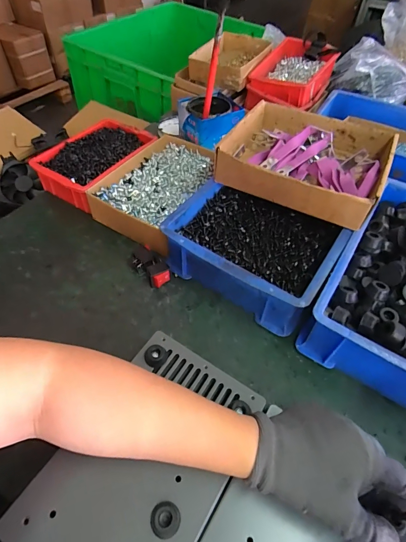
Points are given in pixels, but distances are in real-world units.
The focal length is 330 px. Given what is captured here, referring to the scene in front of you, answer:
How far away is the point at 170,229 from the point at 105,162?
0.674 feet

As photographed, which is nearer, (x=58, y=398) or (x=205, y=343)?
(x=58, y=398)

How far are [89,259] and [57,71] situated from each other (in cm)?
244.4

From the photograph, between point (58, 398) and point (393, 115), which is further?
point (393, 115)

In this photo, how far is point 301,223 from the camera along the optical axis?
480 mm

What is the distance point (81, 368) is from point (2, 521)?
15.7 centimetres

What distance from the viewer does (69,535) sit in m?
0.283

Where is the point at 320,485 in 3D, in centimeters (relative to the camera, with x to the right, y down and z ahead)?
(9.0, 16.4, 26.1)

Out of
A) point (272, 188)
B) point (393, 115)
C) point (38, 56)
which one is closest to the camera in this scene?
point (272, 188)

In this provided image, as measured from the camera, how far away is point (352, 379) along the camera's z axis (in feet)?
1.288

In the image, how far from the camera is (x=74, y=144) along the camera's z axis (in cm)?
56.9

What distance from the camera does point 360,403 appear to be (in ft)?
1.245

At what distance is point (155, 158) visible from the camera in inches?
22.90

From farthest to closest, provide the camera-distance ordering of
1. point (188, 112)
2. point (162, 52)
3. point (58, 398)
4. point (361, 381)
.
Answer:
point (162, 52)
point (188, 112)
point (361, 381)
point (58, 398)

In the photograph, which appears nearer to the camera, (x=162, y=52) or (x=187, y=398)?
(x=187, y=398)

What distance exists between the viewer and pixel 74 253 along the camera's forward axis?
0.493 meters

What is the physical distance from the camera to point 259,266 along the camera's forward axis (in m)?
0.428

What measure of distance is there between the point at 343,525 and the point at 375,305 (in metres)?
0.217

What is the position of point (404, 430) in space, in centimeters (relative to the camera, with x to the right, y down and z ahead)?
(21.5, 17.0, 36.3)

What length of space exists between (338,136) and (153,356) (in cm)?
43.4

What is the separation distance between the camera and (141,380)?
0.282m

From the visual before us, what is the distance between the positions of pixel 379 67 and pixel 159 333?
0.721 meters

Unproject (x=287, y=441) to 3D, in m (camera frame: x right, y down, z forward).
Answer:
(0.070, 0.142, 0.281)
